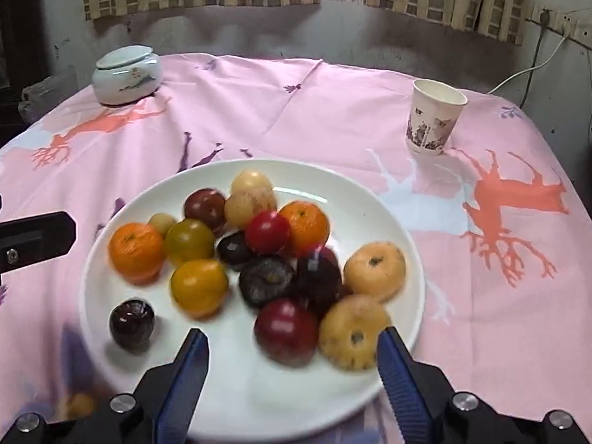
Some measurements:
If the robot collected items in top-down order as shown in the photo, which of the small yellow fruit at column 160, row 221 or the speckled tan fruit at column 354, row 322 would be collected later?
The speckled tan fruit.

If a laser pointer's dot moved from the dark fruit at column 285, row 330 to the small yellow fruit at column 160, row 221 on a screen displaying this picture, would it travel left or right?
Left.

Suppose the image were accidentally flipped horizontally. Would the speckled tan fruit at column 354, row 322 then show up to the right or left of the small yellow fruit at column 160, row 221?
Left.

